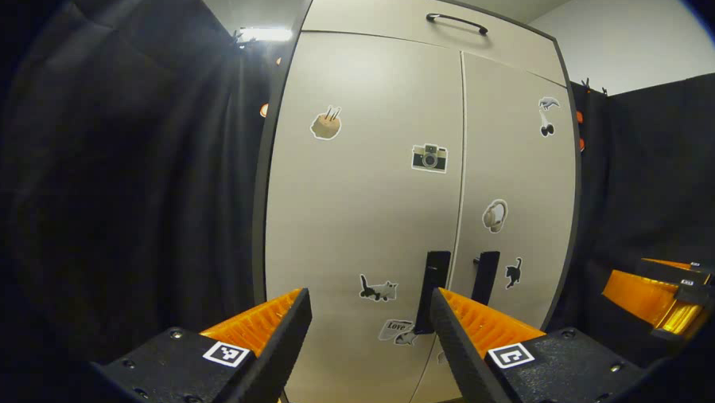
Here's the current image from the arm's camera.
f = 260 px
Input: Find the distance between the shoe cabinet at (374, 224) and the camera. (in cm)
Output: about 32.0cm
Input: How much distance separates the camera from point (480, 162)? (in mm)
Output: about 324mm
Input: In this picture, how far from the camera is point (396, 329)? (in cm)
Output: about 32.8cm
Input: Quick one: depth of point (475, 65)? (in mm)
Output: about 320mm
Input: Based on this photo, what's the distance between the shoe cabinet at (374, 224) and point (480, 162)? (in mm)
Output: about 179mm
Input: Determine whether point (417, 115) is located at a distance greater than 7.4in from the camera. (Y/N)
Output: Y
